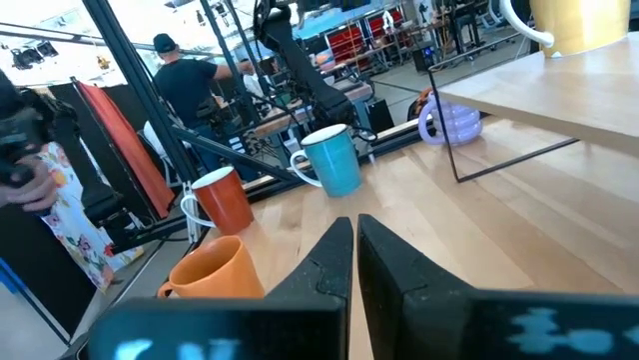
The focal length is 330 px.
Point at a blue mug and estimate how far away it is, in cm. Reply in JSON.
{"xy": [326, 150], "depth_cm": 60.4}
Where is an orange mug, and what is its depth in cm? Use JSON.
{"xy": [218, 194], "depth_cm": 63.5}
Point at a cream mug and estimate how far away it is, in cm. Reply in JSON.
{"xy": [580, 25], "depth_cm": 35.6}
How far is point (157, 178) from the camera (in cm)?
372.6
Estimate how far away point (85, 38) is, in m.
4.132
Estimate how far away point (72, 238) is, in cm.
292.5
